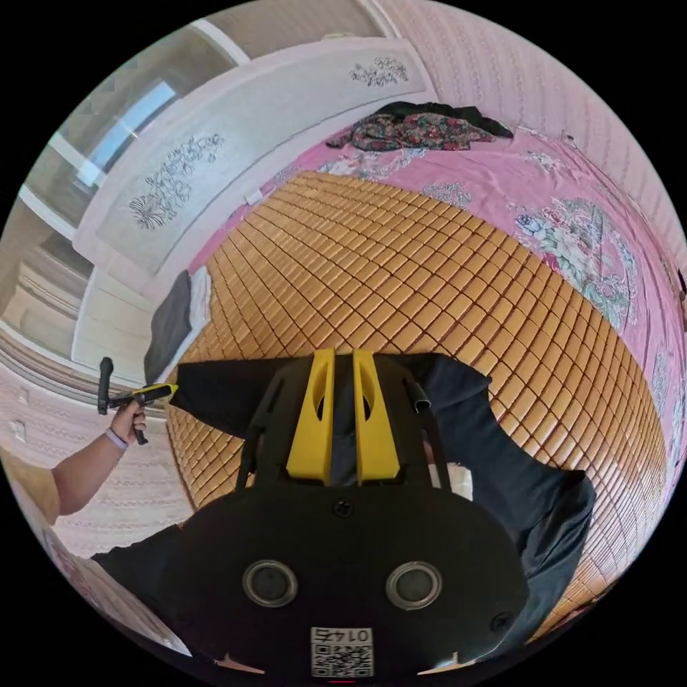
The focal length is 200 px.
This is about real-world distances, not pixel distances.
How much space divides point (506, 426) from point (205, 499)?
59.4 centimetres

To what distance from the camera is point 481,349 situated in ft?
0.765

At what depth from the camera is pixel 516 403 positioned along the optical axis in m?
0.198

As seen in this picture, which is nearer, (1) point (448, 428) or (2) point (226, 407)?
(1) point (448, 428)

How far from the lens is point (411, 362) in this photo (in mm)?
248

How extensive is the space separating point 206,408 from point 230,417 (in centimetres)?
8.3

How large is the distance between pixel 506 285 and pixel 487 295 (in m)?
0.042

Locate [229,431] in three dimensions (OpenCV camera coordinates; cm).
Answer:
(-22.3, 15.9, 33.5)

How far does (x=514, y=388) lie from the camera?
0.669 feet

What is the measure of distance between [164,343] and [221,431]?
0.364m

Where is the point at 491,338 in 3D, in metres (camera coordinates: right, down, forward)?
(0.203, -0.017, 0.232)

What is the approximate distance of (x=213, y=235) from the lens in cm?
65.7

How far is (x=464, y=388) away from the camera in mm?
217

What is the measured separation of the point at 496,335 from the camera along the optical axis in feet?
0.761

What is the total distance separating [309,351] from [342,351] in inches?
2.29

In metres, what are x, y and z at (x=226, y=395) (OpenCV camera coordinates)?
(-0.228, 0.087, 0.345)

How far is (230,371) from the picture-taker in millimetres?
358

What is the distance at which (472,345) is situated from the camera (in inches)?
9.37

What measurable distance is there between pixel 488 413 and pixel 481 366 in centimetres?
6.3
